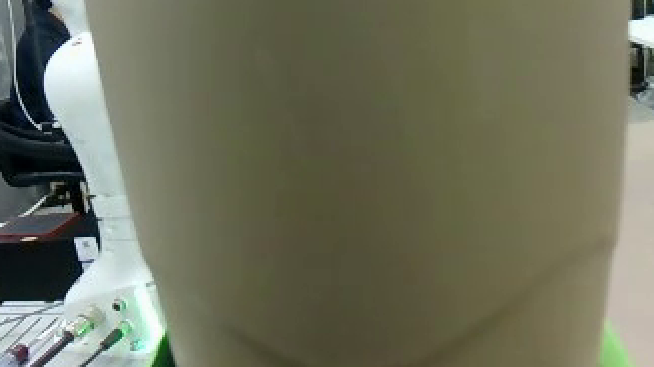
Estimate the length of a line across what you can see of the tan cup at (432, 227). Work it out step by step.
Physical size: about 5.7 cm
Edge pixels: (141, 239), (616, 221)
Apparent size = sqrt((616 - 141)^2 + (239 - 221)^2) = 475 px
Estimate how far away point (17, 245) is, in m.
2.282
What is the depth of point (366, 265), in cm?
7.0
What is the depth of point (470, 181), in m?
0.068
